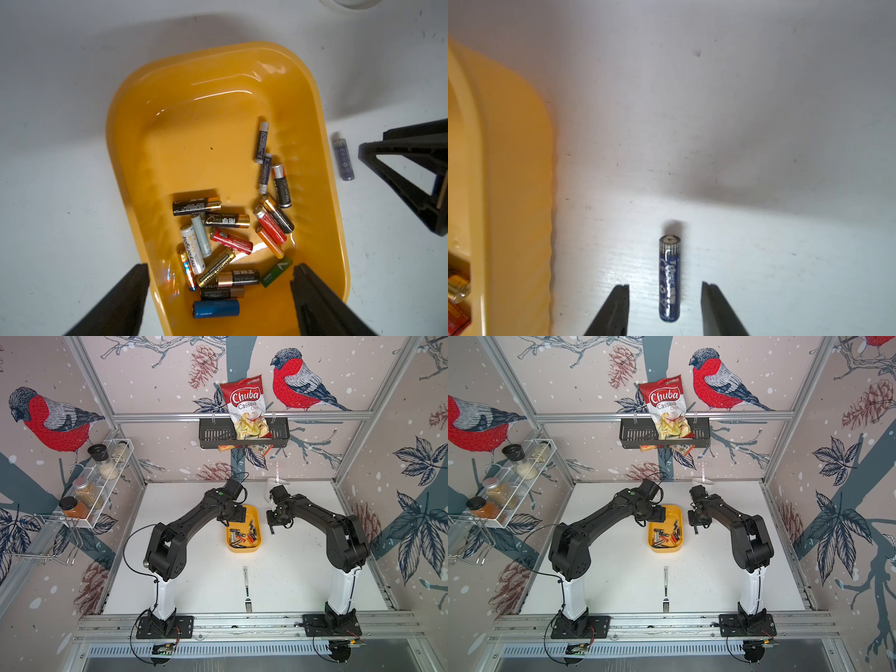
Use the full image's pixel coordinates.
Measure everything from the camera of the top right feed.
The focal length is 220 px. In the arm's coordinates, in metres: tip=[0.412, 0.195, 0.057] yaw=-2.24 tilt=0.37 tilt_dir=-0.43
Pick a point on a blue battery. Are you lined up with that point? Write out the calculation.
Blue battery: at (669, 279)
Spot straight below the gripper: (668, 257)
Error right in the picture ≈ 0.001 m
Error up in the picture ≈ -0.013 m
Picture right, in the arm's axes = (cos(yaw), sin(yaw)) = (cos(-2.24), sin(-2.24)) = (-0.620, -0.784)
Picture up, in the arm's axes = (-sin(yaw), cos(yaw)) = (0.784, -0.620)
Move = error right · picture right + error up · picture up = 0.001 · (-0.620, -0.784) + (-0.013) · (0.784, -0.620) = (-0.011, 0.007) m
Target = tip + move = (0.412, 0.195) + (-0.011, 0.007) = (0.401, 0.202) m
Length of the move = √((-0.011)² + 0.007²) = 0.013 m
Lined up (within 0.02 m)? 0.013 < 0.02, so yes
